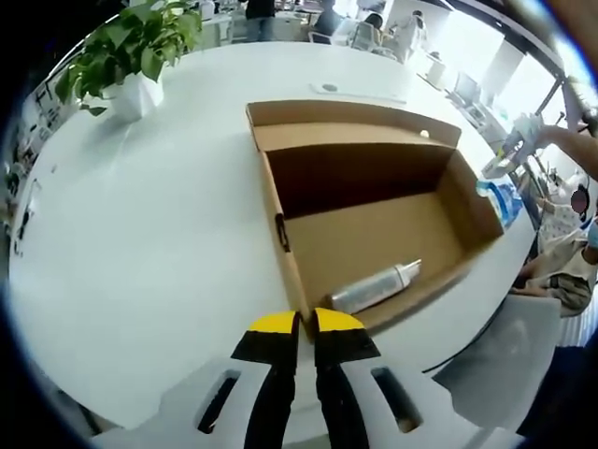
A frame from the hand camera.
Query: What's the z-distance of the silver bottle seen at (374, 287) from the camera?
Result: 7 in
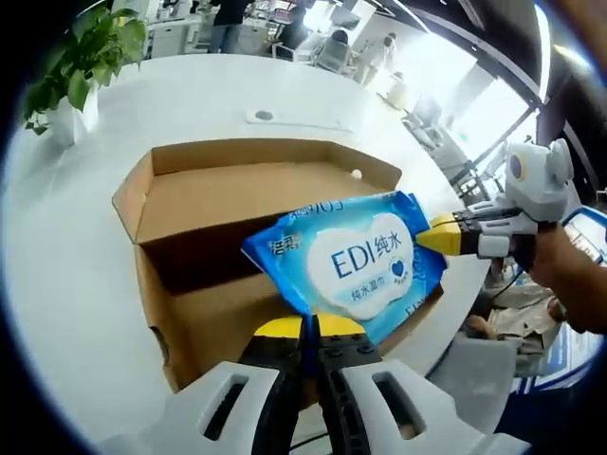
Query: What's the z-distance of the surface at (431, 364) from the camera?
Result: 10 in
